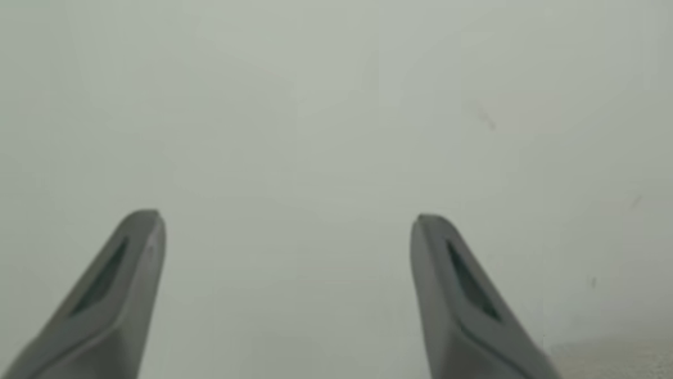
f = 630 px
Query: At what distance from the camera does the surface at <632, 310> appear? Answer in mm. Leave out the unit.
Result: 687
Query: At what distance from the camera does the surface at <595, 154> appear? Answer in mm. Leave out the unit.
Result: 627
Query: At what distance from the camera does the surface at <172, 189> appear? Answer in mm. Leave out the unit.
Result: 664
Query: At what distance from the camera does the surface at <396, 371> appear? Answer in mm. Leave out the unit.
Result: 733
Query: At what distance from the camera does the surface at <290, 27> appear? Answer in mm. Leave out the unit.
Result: 598
